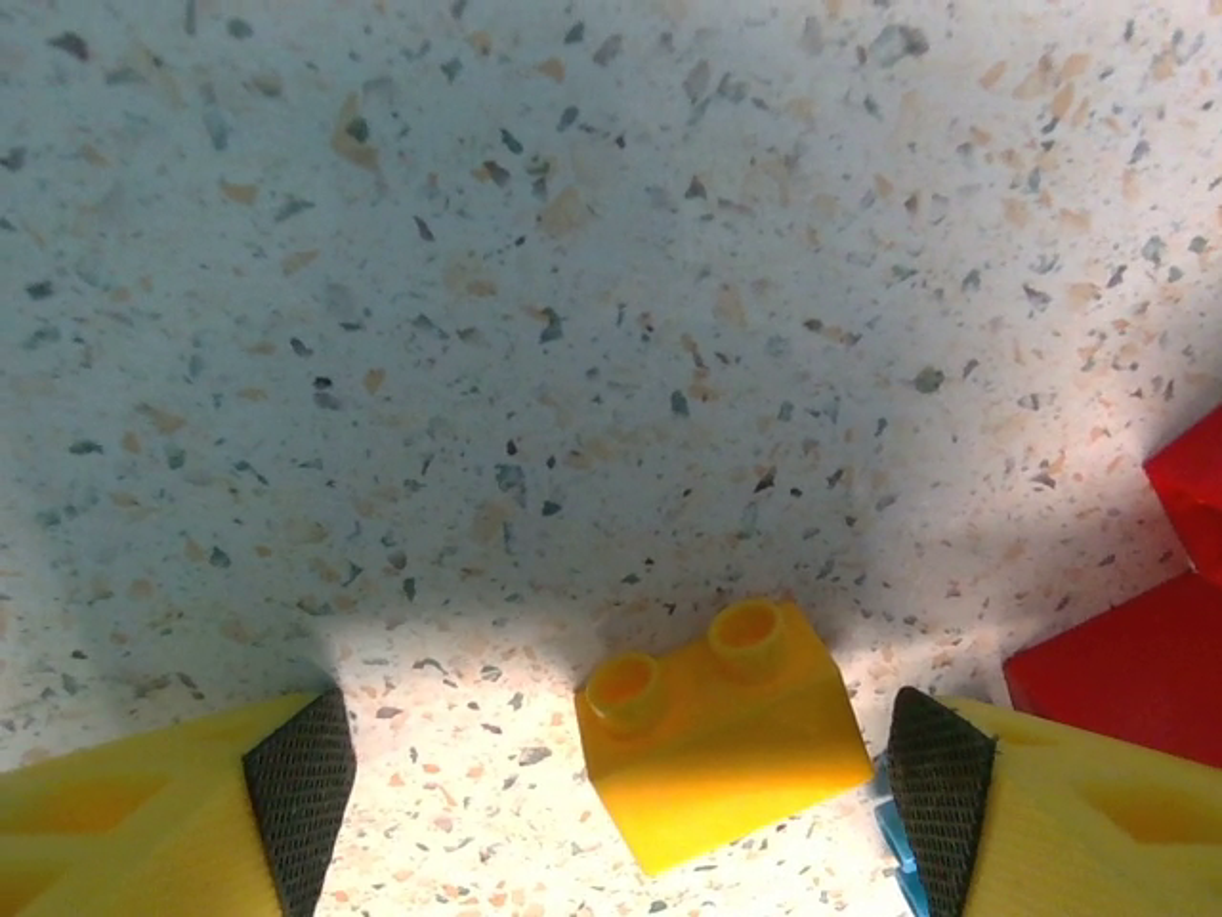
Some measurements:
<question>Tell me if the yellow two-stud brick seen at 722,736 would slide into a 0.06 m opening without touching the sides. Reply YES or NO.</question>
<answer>YES.</answer>
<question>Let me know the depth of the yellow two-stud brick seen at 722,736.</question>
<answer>8.6 cm.</answer>
